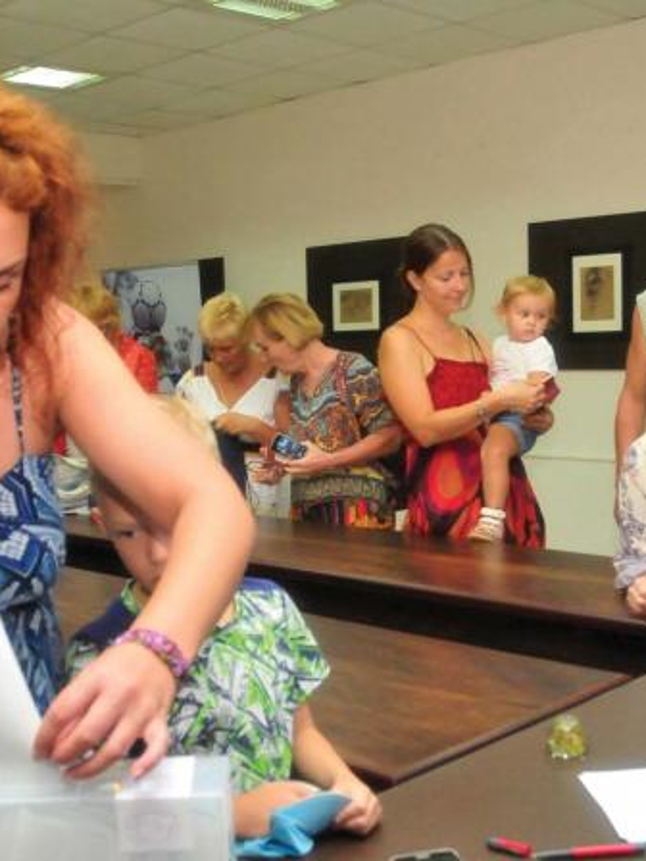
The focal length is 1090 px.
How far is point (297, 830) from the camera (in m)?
1.173
